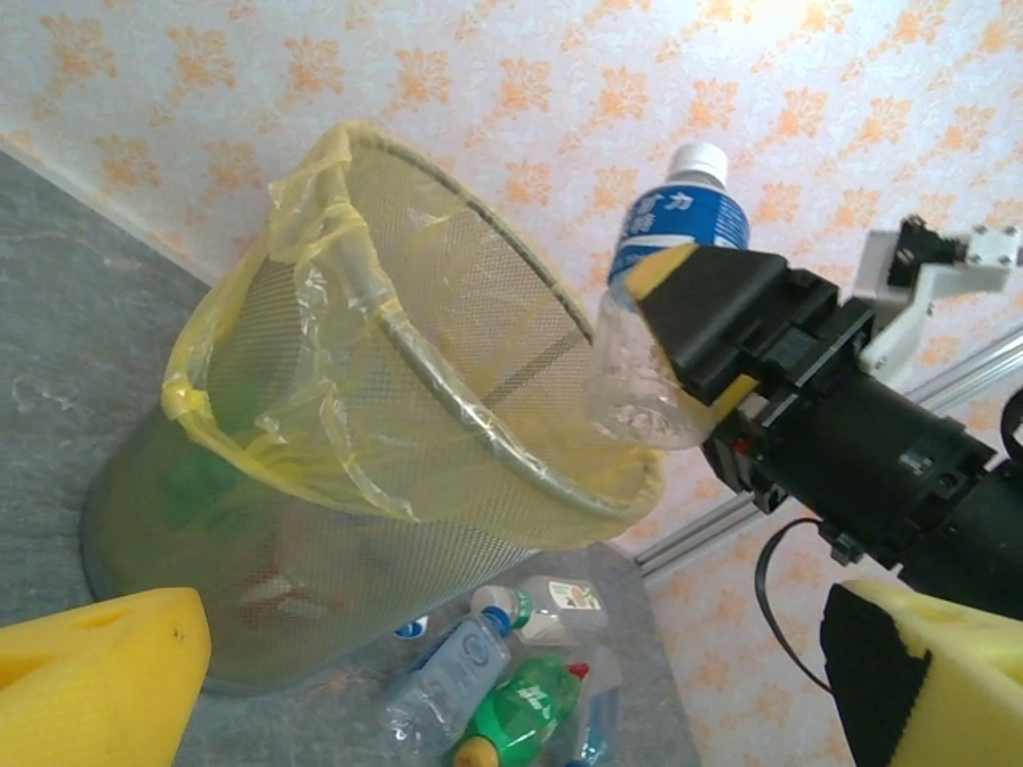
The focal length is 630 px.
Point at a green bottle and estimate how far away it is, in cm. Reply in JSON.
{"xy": [517, 718], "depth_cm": 50.4}
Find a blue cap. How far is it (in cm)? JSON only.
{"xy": [496, 614], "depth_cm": 58.6}
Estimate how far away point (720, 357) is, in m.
0.24
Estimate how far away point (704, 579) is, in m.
0.99
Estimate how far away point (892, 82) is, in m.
0.62
